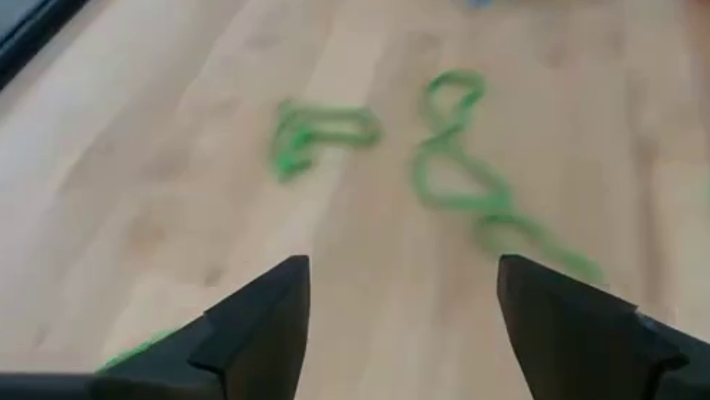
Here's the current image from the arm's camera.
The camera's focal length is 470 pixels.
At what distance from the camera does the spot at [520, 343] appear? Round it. Approx. 9 cm.
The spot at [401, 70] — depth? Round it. Approx. 36 cm.
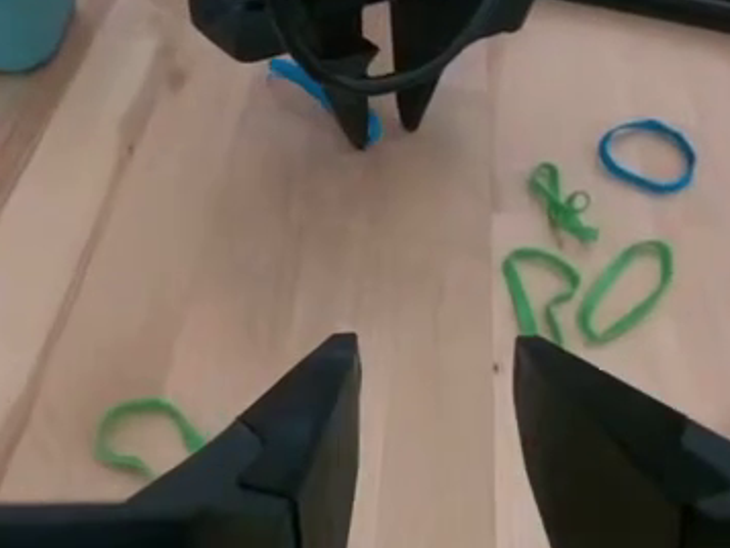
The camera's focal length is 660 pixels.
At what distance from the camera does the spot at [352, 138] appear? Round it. Approx. 35 cm.
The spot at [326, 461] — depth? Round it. Approx. 8 cm.
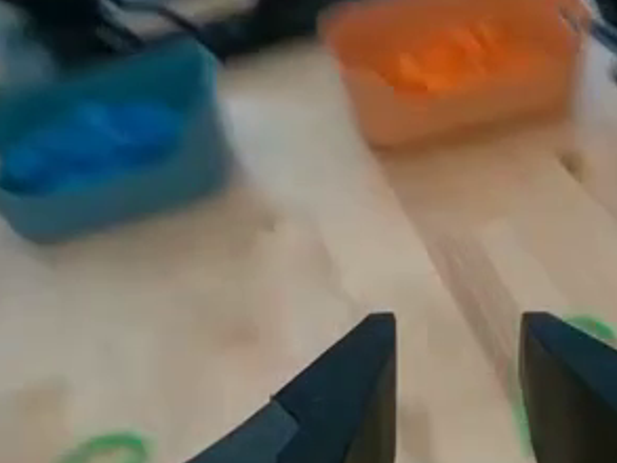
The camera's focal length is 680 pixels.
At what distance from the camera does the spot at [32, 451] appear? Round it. Approx. 32 cm.
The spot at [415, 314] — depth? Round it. Approx. 32 cm.
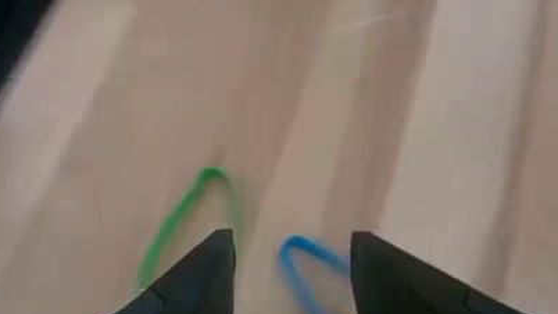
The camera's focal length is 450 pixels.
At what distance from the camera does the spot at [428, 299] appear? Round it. Approx. 7 cm.
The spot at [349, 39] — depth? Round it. Approx. 21 cm.
